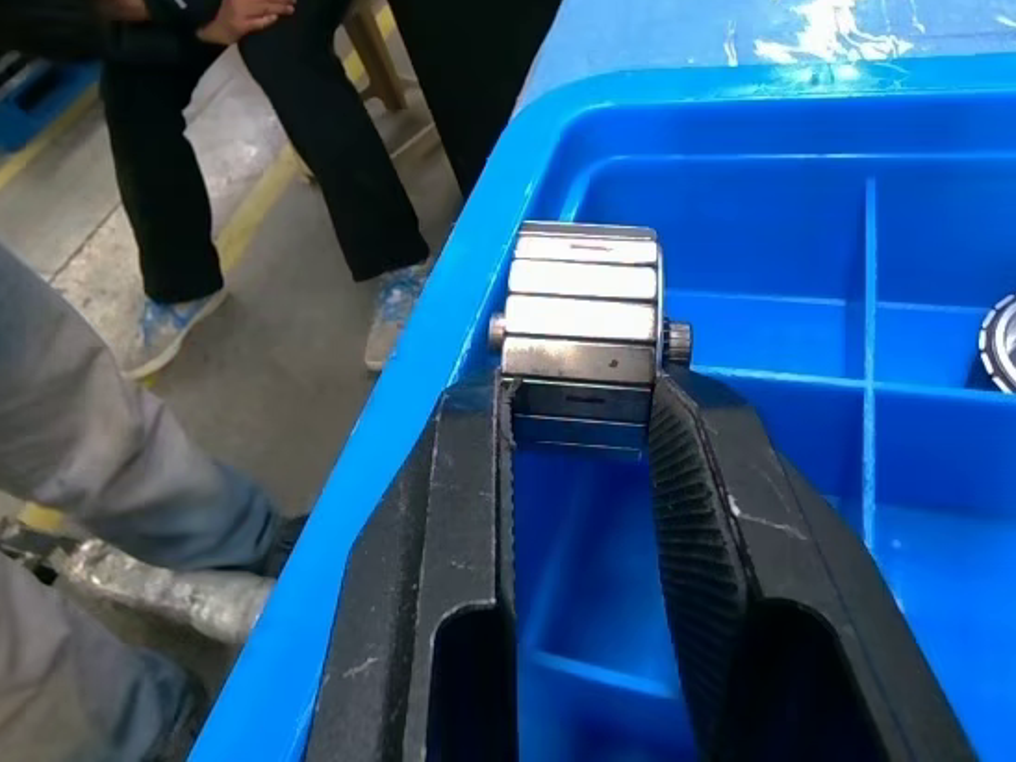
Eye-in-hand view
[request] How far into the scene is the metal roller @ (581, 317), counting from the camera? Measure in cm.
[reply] 9.9 cm
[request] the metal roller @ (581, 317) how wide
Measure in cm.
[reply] 2.8 cm
